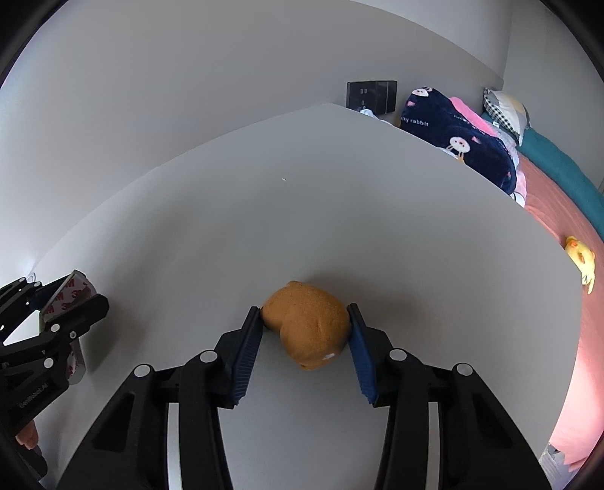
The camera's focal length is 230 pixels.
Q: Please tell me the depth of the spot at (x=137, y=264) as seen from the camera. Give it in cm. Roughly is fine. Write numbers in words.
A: Sixteen centimetres
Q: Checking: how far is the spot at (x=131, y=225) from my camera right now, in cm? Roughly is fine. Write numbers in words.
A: Eighteen centimetres
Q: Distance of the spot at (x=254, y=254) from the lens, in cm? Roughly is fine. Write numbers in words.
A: Sixteen centimetres
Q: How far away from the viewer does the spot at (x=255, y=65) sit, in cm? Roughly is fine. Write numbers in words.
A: Twenty-three centimetres
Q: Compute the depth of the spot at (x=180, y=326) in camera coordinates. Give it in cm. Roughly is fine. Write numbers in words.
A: Thirteen centimetres
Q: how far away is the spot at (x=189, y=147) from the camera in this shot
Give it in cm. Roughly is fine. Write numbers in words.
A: Twenty-six centimetres
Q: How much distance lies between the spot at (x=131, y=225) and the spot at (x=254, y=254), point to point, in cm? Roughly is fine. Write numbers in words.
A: Fourteen centimetres
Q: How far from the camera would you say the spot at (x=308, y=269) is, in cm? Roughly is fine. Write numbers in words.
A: Fifteen centimetres
